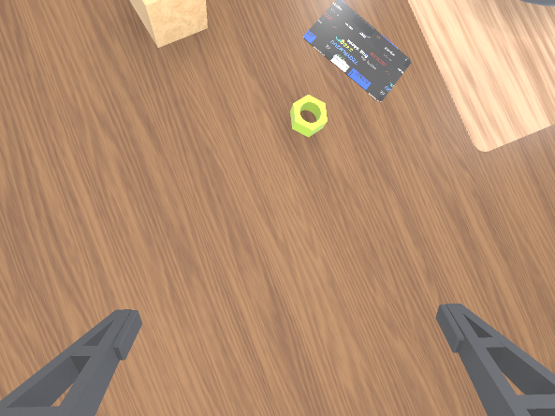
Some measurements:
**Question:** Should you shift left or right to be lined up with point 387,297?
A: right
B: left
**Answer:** A: right

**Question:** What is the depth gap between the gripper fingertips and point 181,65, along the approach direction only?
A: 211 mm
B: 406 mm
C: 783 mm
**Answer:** A: 211 mm

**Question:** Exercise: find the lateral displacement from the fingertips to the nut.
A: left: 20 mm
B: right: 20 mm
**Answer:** B: right: 20 mm

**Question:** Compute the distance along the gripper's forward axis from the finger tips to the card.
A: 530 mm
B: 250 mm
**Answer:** B: 250 mm

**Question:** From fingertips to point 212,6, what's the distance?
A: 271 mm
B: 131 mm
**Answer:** A: 271 mm

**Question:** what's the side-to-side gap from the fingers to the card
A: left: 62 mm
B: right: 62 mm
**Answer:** B: right: 62 mm

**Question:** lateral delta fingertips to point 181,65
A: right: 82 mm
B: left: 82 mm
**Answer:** B: left: 82 mm

